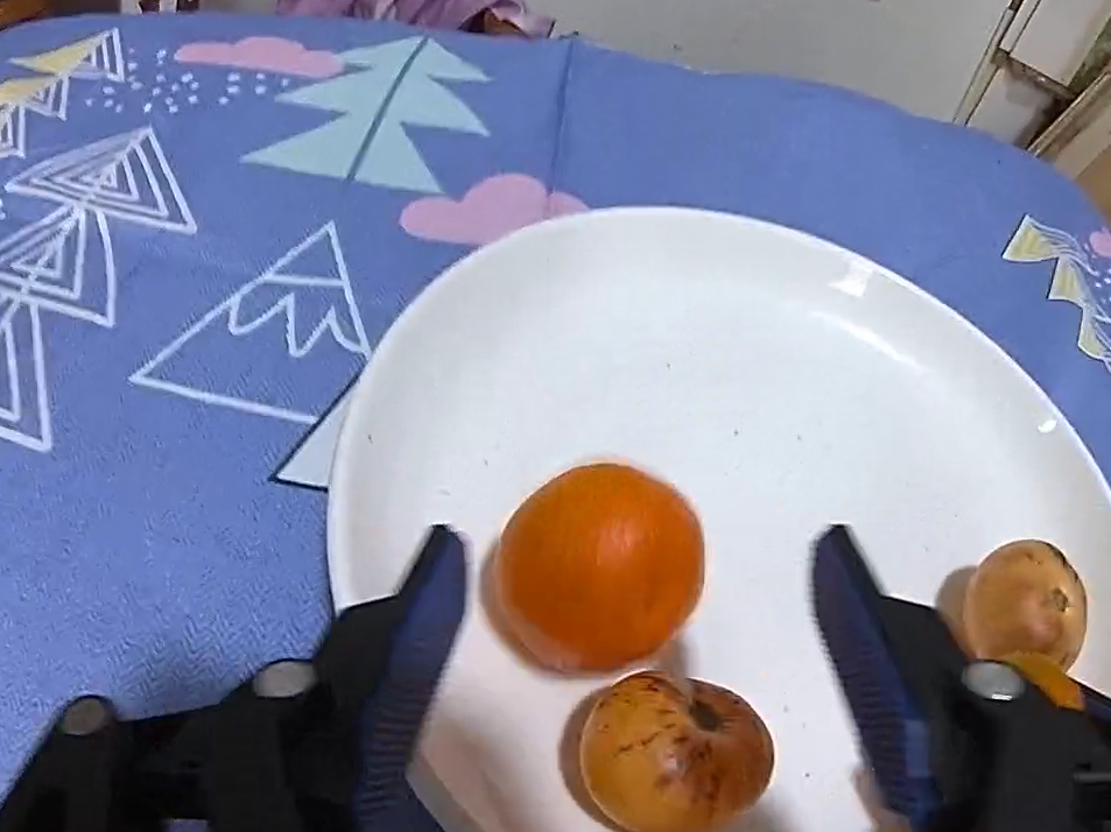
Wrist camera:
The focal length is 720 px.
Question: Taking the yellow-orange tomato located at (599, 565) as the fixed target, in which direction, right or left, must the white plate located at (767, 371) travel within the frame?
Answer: left

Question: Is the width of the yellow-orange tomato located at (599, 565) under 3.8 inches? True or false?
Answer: true

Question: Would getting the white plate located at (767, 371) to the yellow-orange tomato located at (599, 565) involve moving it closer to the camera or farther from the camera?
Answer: closer

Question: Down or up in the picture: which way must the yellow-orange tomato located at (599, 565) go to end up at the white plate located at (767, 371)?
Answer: up

